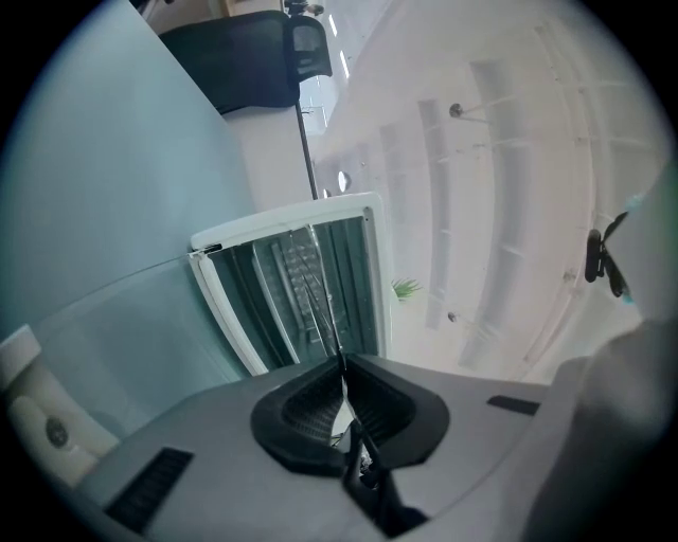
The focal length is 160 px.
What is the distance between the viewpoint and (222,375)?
16.9 centimetres

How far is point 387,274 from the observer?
9.11 inches

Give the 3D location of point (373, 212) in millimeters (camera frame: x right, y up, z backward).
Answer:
(43, 83, -201)

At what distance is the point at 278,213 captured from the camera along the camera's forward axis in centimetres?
18.4

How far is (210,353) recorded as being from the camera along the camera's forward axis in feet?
0.523

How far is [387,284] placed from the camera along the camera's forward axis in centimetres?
23.5

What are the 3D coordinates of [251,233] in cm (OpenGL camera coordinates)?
(-11.5, 5.4, -18.9)

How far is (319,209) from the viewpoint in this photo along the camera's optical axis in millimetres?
187

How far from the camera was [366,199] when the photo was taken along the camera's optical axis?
0.191 m

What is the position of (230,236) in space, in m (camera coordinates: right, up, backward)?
(-0.144, 0.051, -0.183)

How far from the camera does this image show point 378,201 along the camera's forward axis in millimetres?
195

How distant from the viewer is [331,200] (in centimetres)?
18.5

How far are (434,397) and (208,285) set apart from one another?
9.51 inches
